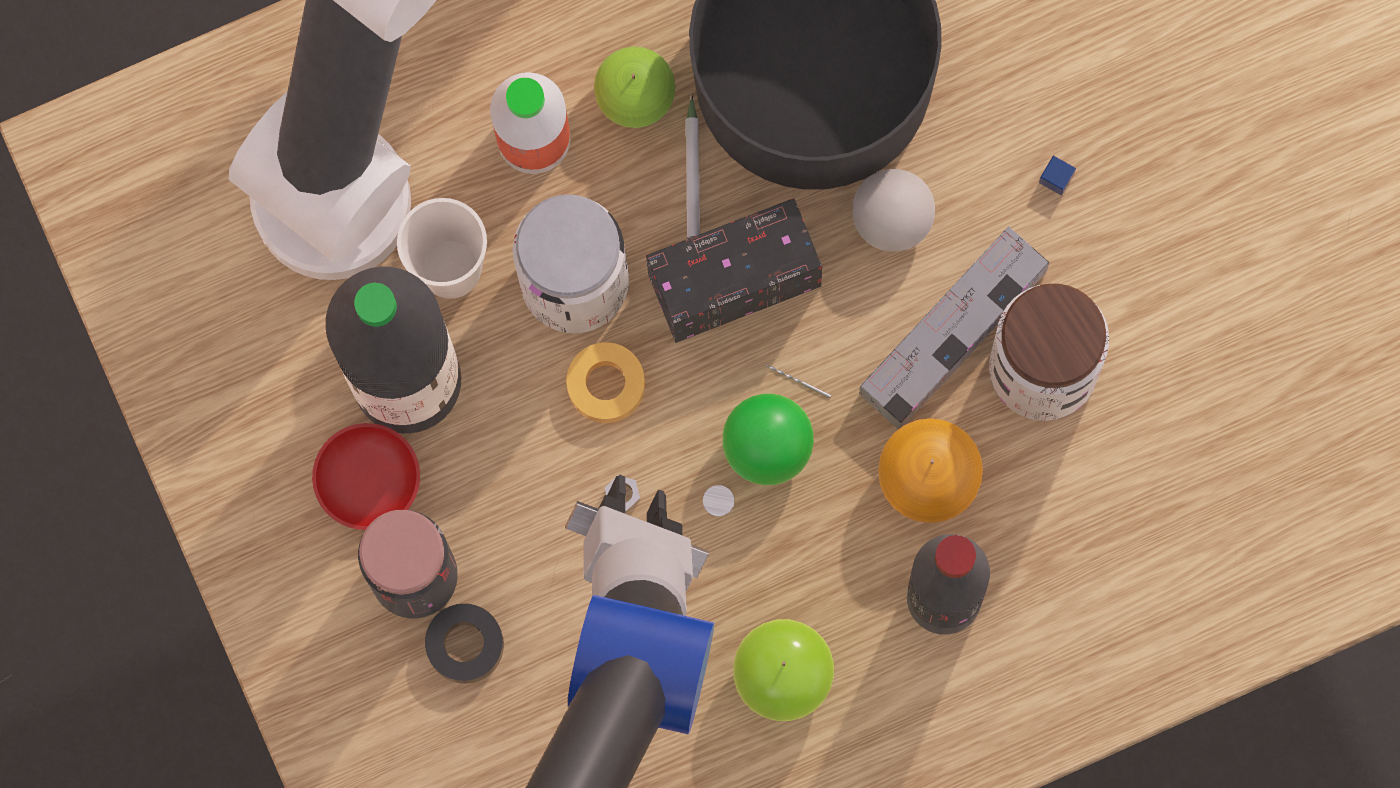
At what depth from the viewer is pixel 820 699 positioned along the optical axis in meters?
3.623

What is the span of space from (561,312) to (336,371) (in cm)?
20.7

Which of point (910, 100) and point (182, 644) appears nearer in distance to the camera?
point (910, 100)

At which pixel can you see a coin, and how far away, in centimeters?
(718, 500), 370.0 centimeters

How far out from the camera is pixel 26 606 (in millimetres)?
4551

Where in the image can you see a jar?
[408,563]

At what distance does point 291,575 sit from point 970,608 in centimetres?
55.3

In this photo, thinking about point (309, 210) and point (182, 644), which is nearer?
point (309, 210)

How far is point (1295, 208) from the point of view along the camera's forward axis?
3739 mm

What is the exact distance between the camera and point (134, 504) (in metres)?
4.568

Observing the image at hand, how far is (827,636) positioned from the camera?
12.077 ft

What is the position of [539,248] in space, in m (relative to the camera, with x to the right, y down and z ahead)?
(-0.125, -0.113, 3.597)

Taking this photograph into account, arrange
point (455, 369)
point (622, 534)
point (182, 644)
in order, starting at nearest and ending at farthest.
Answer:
point (622, 534) → point (455, 369) → point (182, 644)

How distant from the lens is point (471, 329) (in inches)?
146.86

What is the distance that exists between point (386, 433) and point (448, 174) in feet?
0.727

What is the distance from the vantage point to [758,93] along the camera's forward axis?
375.8cm

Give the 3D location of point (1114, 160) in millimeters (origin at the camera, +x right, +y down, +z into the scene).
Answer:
(336, -189, 3748)

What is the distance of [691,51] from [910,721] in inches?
21.99

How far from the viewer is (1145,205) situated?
3741 mm
